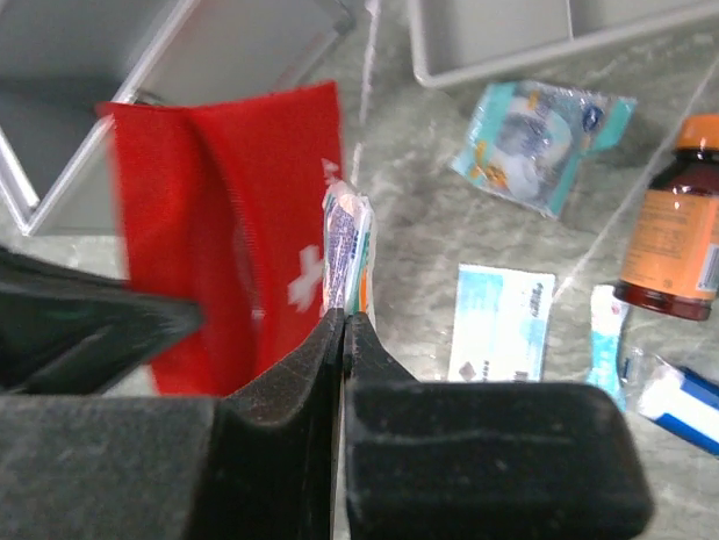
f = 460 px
Operator: Which would the camera see as farther away: the point at <661, 60> or the point at <9, 167>?
Robot: The point at <9, 167>.
Operator: Identify the one closer to the camera: the point at <677, 151> or the point at <512, 124>.
Robot: The point at <677, 151>.
Operator: Tell me the distance from the camera to the point at <644, 318>.
Robot: ~262 mm.
